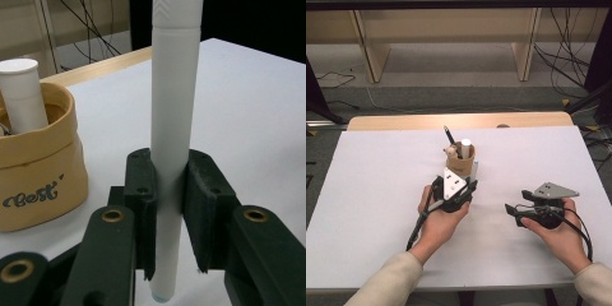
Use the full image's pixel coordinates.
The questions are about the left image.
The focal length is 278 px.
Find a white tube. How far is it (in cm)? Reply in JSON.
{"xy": [22, 96], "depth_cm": 17.1}
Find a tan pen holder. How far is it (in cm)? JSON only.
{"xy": [24, 168], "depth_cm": 16.0}
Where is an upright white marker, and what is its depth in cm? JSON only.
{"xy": [173, 115], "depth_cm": 8.4}
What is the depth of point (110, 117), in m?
0.31
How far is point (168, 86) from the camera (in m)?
0.08
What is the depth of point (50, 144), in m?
0.16
